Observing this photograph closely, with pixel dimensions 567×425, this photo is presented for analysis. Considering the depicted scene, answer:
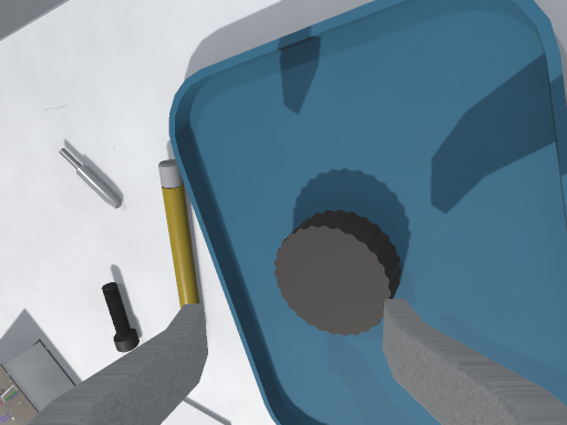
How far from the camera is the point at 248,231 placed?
0.695 ft

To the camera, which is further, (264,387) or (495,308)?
(264,387)

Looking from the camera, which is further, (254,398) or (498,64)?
(254,398)

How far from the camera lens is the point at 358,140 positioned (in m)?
0.168

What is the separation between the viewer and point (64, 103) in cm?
24.4

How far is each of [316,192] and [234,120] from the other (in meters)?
0.050

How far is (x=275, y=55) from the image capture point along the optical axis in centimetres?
17.1

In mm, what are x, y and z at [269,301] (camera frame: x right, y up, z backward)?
(-7, -47, -223)

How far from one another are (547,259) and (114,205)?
0.217 m

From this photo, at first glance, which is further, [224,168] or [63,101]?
[63,101]

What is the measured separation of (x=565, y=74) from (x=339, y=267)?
0.332ft

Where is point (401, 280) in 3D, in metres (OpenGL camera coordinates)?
(0.051, -0.029, -0.182)

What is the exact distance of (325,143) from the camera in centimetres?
17.5

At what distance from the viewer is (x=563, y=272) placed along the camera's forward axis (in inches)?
5.95

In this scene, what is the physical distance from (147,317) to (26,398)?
0.155 m

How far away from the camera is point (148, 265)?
0.263 metres

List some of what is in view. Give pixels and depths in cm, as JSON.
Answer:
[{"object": "bolt", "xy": [120, 319], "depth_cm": 28.2}, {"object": "marker", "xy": [178, 231], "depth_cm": 22.5}, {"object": "plug", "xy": [92, 180], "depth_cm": 24.8}, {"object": "tray", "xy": [402, 159], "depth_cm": 16.3}, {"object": "cap", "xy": [338, 272], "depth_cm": 17.4}]

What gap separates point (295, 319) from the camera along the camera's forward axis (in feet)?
0.718
